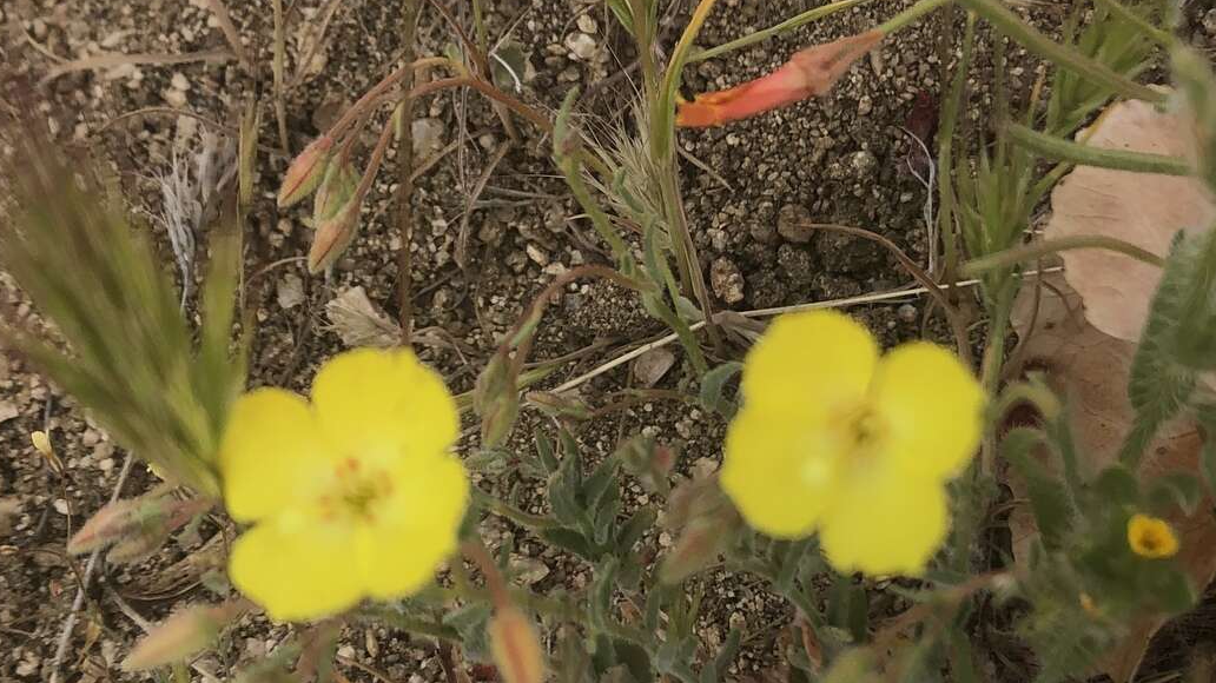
Side to side, the width of the yellow flower located at (851, 443) is about 1.0 in.
